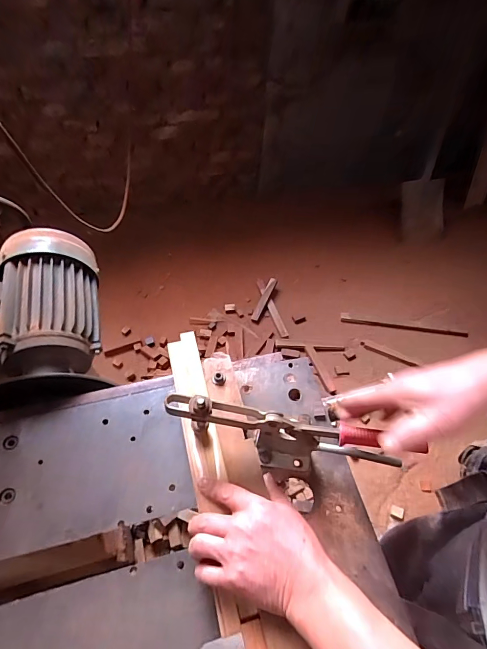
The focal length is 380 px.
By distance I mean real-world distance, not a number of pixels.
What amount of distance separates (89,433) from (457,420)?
423mm

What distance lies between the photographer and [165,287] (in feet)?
5.438

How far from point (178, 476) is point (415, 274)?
158.9 centimetres

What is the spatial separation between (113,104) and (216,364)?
1373mm

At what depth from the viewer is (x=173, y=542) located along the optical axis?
426 millimetres

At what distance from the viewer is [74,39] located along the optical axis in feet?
4.063

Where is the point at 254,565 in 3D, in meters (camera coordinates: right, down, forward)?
(0.010, 0.225, 0.350)

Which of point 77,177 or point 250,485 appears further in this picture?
point 77,177

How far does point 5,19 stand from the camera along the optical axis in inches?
50.01

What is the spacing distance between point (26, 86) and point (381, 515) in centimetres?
186.8

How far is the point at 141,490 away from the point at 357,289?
1.428 m

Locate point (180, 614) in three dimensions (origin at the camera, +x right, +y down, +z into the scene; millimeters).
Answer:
(-65, 299, 388)

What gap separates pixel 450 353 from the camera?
58.55 inches

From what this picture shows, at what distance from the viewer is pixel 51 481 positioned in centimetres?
45.6

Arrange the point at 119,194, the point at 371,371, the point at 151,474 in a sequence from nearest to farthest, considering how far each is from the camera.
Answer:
1. the point at 151,474
2. the point at 371,371
3. the point at 119,194

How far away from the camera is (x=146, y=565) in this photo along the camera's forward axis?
16.30 inches

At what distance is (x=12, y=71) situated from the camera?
1314mm

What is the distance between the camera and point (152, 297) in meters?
1.635

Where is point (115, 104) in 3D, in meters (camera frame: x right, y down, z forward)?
(-0.484, -0.828, 1.453)

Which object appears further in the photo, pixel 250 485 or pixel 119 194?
pixel 119 194

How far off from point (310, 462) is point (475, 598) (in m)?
0.203

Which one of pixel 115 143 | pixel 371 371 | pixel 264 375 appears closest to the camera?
pixel 264 375

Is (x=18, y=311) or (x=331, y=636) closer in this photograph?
(x=331, y=636)
